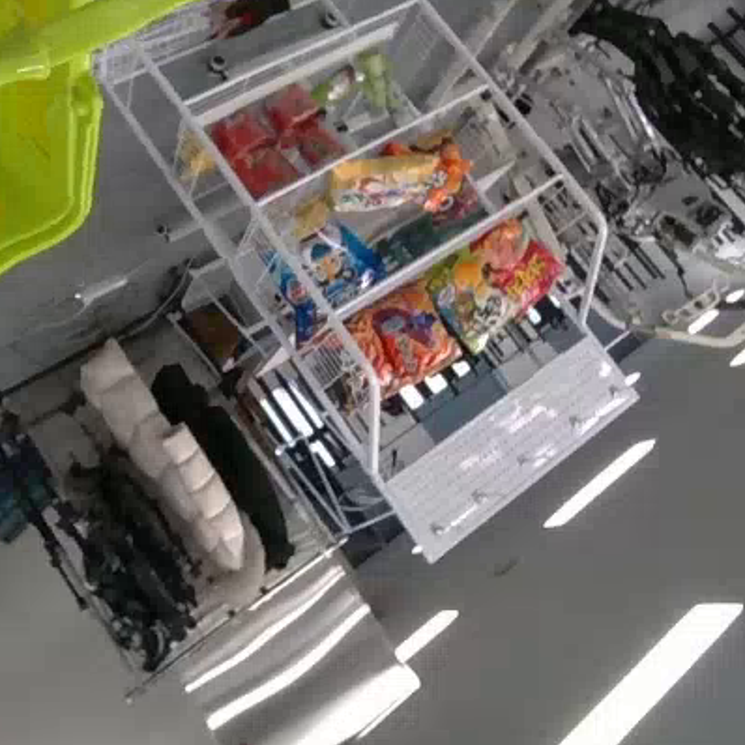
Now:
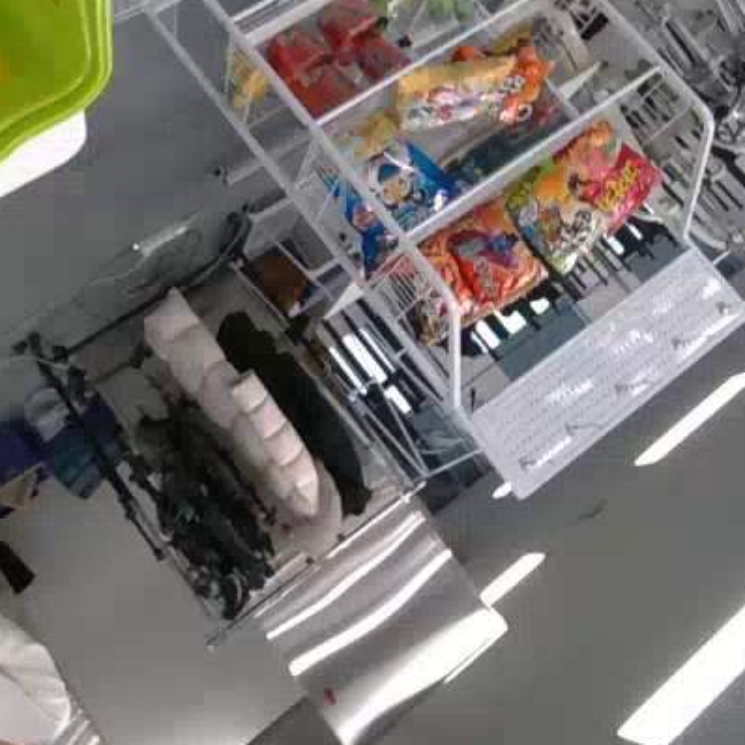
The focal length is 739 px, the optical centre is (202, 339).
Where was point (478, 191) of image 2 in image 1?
[401, 276]
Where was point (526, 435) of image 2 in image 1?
[438, 501]
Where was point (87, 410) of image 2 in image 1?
[16, 454]
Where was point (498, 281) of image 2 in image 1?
[417, 357]
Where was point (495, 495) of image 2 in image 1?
[413, 551]
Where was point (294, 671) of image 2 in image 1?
[212, 725]
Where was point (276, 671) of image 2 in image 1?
[193, 725]
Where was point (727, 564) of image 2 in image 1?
[623, 625]
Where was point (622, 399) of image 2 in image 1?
[524, 471]
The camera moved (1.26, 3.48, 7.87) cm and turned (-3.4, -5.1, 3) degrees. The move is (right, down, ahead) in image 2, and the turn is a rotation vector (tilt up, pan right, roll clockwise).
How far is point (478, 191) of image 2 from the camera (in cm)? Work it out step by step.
Match in image 1: (401, 276)
Lens distortion: small
Without the rotation = (401, 276) rotated by (3.4, 5.1, -3) degrees = (470, 217)
Parallax in y = 217 - 191 = 26 px
Pixels from centre = 217 - 339 = -122 px
Depth = (focal length * move down - pixels from centre * move ahead) / parallax = (739 * 3.48 - (-122) * 7.87) / 26 = (2571.72 - (-960.14)) / 26 = 3531.86 / 26 = 135.8 cm
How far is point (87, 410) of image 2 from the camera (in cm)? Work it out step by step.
Match in image 1: (16, 454)
Lens distortion: small
Without the rotation = (16, 454) rotated by (3.4, 5.1, -3) degrees = (91, 415)
Parallax in y = 415 - 410 = 5 px, too small to triangulate
Depth ≈ 389.7 cm
